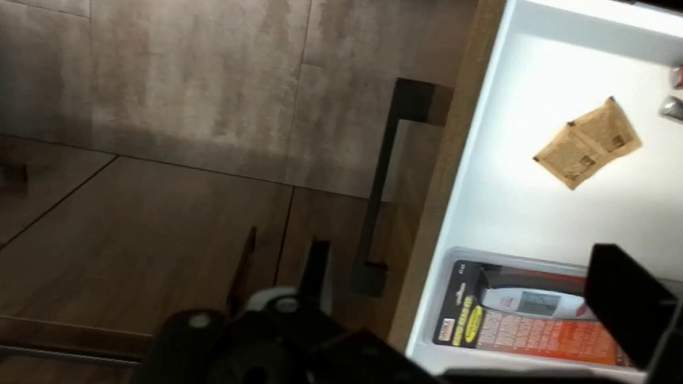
Prompt: Is point [208, 287] in excess of 50 centimetres from the lens? Yes or no?
Response: yes

Prompt: Check whether the distance from the camera to point [590, 337] exceeds 34 centimetres. Yes or no?
Response: yes

Prompt: Tell me the distance from the viewpoint to point [149, 117]. In cm, please. No need to be exact.
Response: approximately 119 centimetres

Prompt: what is distance of point [208, 17] to the camera
In cm, please. No need to be exact.
Response: approximately 111 centimetres

Prompt: Please give distance of point [208, 287] from point [451, 260]. In cm, please. No need to be exact.
Response: approximately 39 centimetres

Prompt: Tell me the distance from the camera to point [451, 260]. In cm, please. No need to be exact.
Response: approximately 52 centimetres

Prompt: how far away is point [499, 205] from point [590, 337]
In cm, please. No need to be exact.
Response: approximately 19 centimetres

Prompt: What's the depth to point [165, 122]? In cm, please. No need to be exact.
Response: approximately 120 centimetres

